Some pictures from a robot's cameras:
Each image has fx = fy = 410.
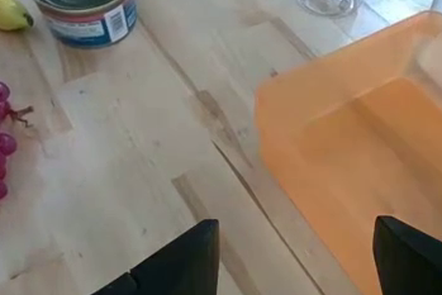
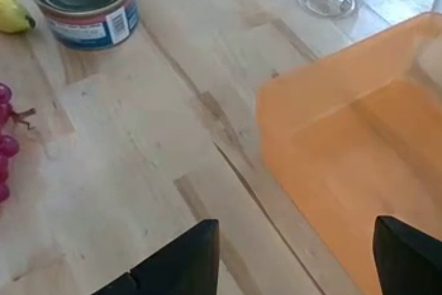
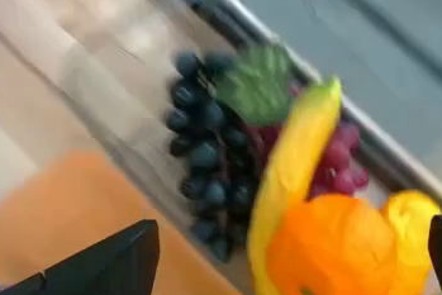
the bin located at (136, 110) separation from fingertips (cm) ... 24.6
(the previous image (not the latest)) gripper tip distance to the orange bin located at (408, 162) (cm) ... 25.2
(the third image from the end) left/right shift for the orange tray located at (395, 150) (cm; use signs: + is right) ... +9.6
